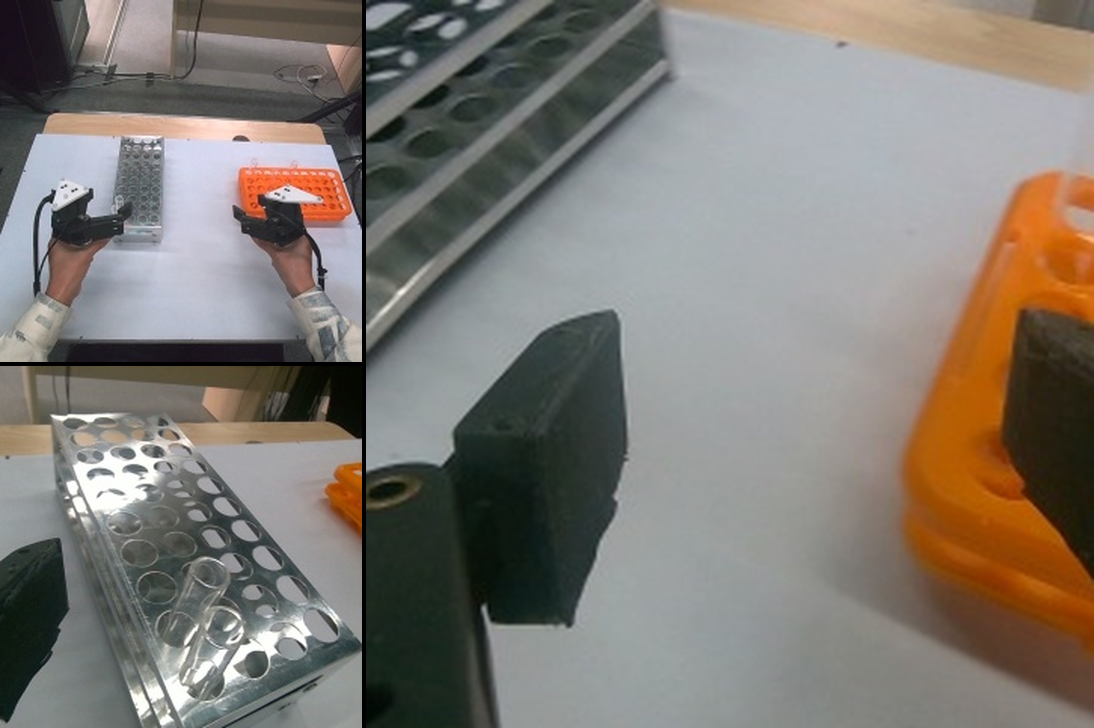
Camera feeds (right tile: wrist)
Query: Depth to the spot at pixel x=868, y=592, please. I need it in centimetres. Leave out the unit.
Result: 17.5
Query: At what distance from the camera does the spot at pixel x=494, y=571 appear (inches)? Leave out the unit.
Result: 2.9
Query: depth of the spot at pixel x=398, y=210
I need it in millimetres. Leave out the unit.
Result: 224
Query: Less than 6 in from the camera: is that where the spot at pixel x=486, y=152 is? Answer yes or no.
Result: no
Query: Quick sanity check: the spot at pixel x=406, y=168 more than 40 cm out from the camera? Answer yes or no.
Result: no
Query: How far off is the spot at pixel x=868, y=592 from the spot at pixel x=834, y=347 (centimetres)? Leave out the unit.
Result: 8.4
